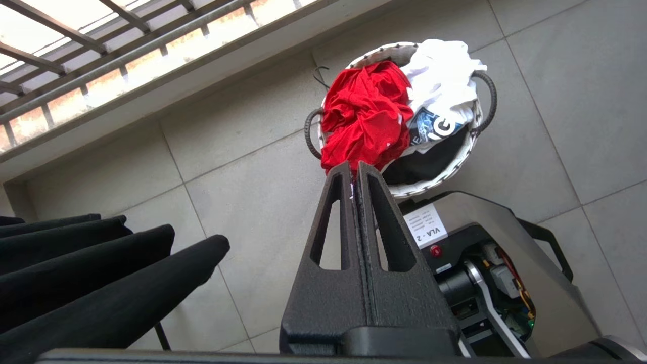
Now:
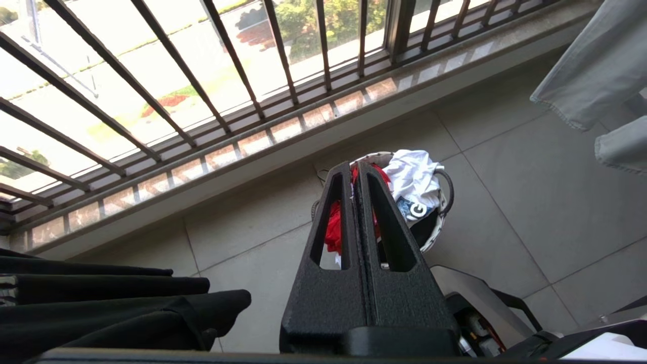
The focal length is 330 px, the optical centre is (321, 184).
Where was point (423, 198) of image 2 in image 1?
[453, 111]
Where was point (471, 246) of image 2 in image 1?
[497, 161]
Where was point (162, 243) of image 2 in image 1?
[138, 150]
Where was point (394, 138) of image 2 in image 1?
[420, 15]
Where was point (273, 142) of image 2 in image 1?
[256, 25]
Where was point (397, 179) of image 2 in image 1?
[419, 83]
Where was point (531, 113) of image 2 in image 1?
out of view
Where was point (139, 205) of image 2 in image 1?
[94, 111]
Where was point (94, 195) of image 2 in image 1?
[34, 99]
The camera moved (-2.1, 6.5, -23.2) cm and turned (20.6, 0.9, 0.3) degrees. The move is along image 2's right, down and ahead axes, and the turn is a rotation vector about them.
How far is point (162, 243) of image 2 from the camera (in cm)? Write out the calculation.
In image 1: (138, 150)
Lens distortion: small
With the camera's turn undone = (138, 150) rotated by (-20.6, -0.9, -0.3) degrees = (126, 272)
Disparity in x = 126 - 162 = -36 px
Pixels from centre = 126 - 321 = -195 px
Depth = (focal length · move right - pixels from centre · move ahead) / disparity = (330 · (-2.1) - (-195) · (-23.2)) / (-36) = (-693 - 4524) / (-36) = -5217 / (-36) = 144.9 cm
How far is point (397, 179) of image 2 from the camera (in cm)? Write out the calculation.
In image 1: (419, 83)
Lens distortion: small
With the camera's turn undone = (419, 83) rotated by (-20.6, -0.9, -0.3) degrees = (409, 204)
Disparity in y = 204 - 179 = 25 px
Pixels from centre = 204 - 184 = 20 px
Depth = (focal length · move down - pixels from centre · move ahead) / disparity = (330 · 6.5 - 20 · (-23.2)) / 25 = (2145 - (-464)) / 25 = 2609 / 25 = 104.4 cm
